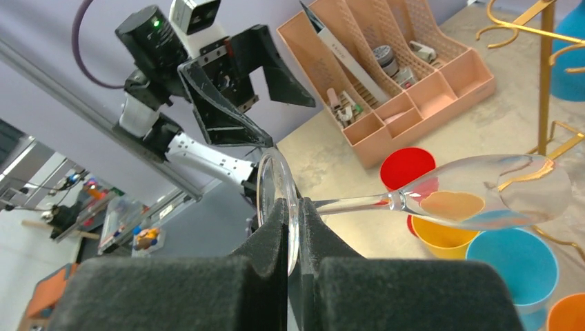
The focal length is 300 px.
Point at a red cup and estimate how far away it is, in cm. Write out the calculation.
Pixel: (409, 162)
Edges: (380, 179), (428, 152)
Size in pixels = sqrt((428 - 380)**2 + (179 - 152)**2) = 55 px
Real size ~ 8.1 cm
Depth = focal length * real size / size in pixels = 300 * 8.1 / 55 = 44.2 cm
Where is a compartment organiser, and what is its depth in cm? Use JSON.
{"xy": [368, 23], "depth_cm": 79.2}
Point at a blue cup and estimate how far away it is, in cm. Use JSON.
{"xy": [510, 248], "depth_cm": 34.7}
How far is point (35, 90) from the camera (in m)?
0.752
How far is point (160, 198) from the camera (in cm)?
111.7
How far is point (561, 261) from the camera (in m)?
0.423
